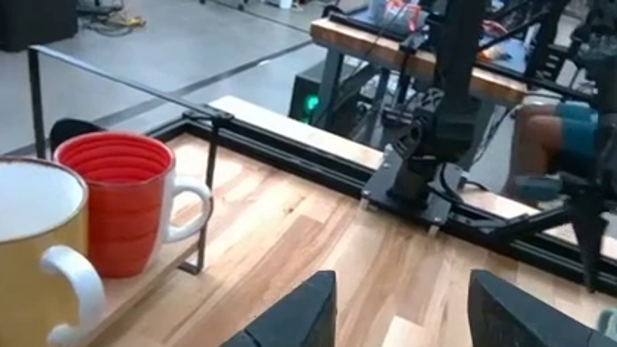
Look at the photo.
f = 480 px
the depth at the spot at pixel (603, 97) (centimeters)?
About 37.9 cm from the camera.
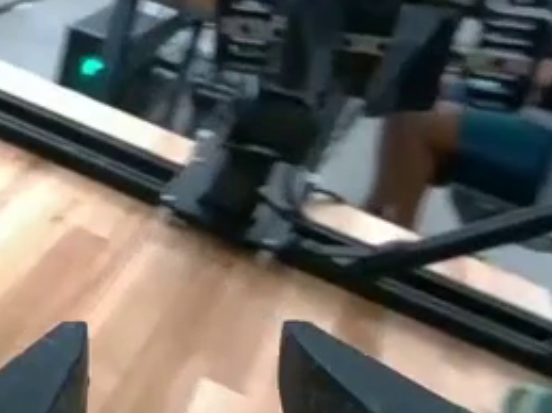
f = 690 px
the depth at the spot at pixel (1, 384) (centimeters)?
About 7.5 cm from the camera.
